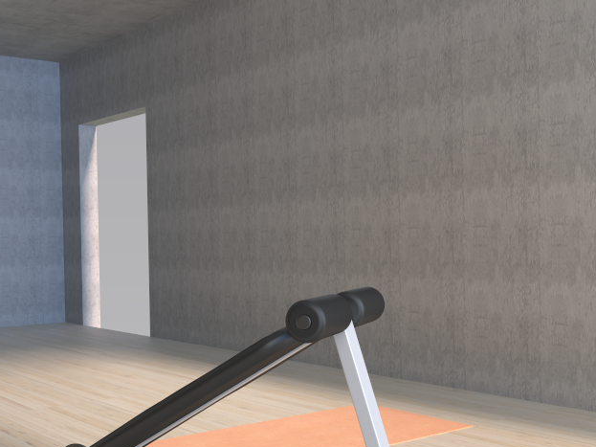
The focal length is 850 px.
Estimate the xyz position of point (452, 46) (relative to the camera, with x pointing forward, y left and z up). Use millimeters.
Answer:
(4797, -862, 989)

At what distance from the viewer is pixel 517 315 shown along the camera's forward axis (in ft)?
14.6

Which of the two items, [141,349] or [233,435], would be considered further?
[141,349]

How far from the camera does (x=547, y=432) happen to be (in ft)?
12.0

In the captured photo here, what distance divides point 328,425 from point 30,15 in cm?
492

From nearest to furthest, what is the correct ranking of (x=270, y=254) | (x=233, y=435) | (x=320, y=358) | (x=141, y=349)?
(x=233, y=435), (x=320, y=358), (x=270, y=254), (x=141, y=349)

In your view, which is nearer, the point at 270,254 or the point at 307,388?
the point at 307,388

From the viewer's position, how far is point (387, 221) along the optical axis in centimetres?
519

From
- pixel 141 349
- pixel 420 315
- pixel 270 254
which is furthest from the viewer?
pixel 141 349

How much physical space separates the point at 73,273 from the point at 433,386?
5.14 meters

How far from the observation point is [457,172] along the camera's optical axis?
4.76m

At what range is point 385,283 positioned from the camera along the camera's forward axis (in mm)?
5213

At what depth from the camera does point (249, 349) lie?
5.51 feet

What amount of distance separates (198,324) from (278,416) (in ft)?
9.67

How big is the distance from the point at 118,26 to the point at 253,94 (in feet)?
6.55

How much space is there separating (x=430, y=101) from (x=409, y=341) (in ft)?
4.63

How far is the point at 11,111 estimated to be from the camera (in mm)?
8778

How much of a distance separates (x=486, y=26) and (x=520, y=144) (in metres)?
0.69

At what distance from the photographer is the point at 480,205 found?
4.63 metres

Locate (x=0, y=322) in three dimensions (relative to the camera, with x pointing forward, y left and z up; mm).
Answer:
(8636, 3040, -1008)

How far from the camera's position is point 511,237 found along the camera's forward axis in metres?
4.47

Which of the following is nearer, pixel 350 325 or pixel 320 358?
pixel 350 325

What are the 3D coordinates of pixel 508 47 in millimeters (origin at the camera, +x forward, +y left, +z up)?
(4491, -1103, 921)
